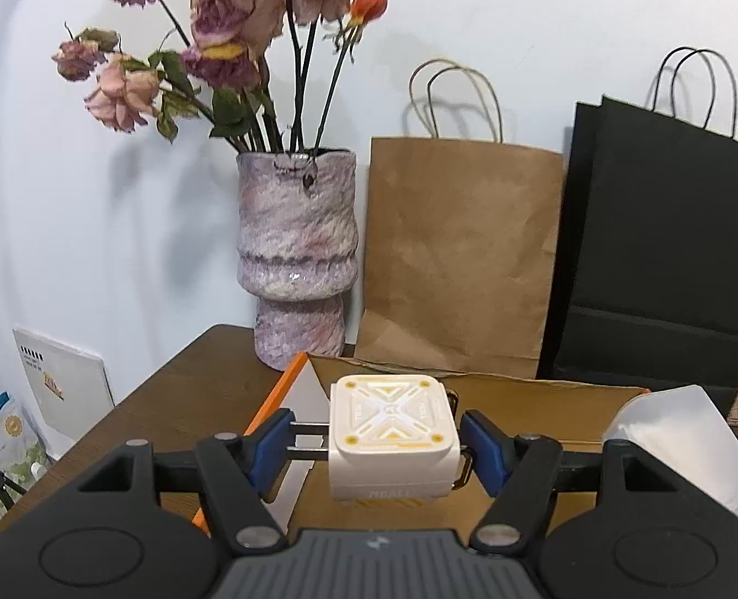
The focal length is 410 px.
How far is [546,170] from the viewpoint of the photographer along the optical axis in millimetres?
364

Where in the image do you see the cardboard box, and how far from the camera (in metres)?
(536,407), 0.341 metres

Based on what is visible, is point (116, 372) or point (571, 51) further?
point (116, 372)

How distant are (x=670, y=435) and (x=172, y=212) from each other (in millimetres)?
623

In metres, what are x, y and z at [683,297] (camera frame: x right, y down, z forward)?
(0.307, -0.005, 0.315)

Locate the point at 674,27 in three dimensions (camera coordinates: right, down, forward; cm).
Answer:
(35.6, -33.0, 29.9)

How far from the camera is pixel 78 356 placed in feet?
2.373

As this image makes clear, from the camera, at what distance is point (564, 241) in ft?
1.269

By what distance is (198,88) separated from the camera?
0.383m

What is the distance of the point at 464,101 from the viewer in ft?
1.345

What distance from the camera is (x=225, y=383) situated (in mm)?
426

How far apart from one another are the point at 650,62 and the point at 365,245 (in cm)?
41.3

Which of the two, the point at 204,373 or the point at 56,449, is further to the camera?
the point at 56,449

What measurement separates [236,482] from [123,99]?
1.130ft

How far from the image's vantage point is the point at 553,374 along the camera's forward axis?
375 millimetres

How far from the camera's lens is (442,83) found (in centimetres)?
40.8

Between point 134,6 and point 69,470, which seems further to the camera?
point 134,6

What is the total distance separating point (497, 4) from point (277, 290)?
400 mm
